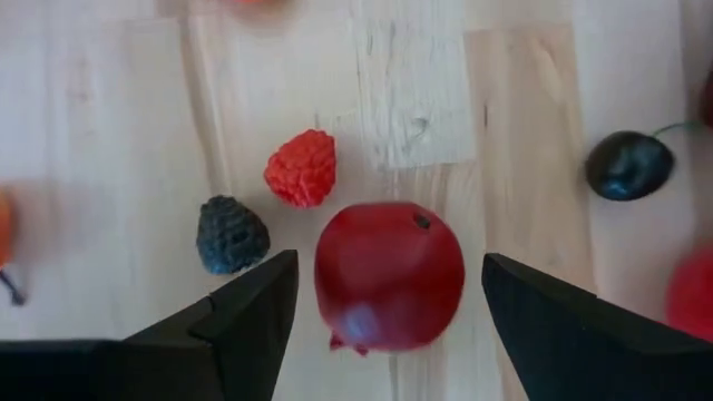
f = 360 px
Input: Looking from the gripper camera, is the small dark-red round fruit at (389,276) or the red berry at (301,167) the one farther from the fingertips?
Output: the red berry
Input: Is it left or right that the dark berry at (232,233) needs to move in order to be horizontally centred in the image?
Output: right
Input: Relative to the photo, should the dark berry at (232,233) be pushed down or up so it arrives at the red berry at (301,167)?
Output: up
